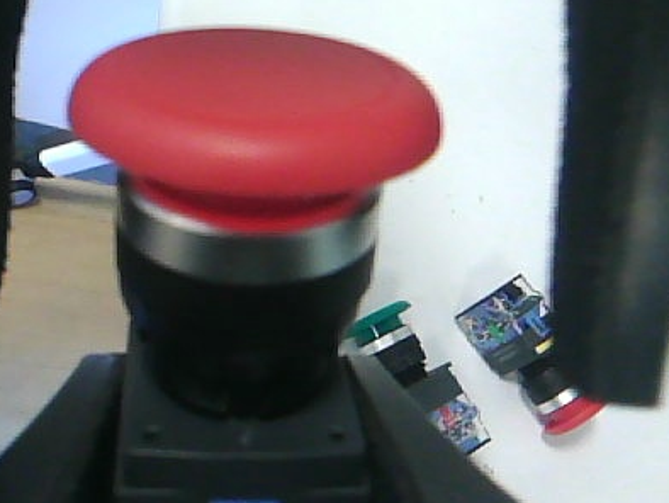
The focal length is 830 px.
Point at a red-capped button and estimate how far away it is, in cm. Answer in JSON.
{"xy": [238, 119], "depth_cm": 7.8}
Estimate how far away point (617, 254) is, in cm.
8.6
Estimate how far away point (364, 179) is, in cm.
8.0
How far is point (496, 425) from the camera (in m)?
0.44
